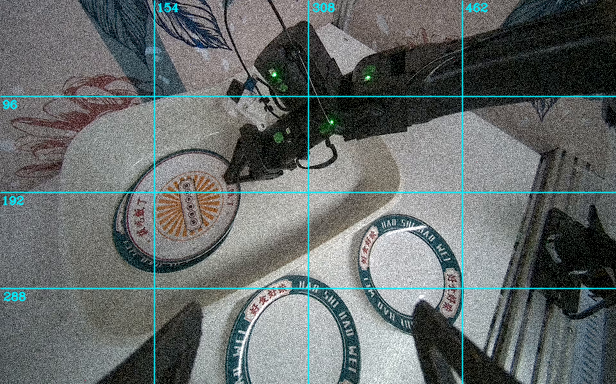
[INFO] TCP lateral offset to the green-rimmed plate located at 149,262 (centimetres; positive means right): -22.5
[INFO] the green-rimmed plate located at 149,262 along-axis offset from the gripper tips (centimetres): 17.8
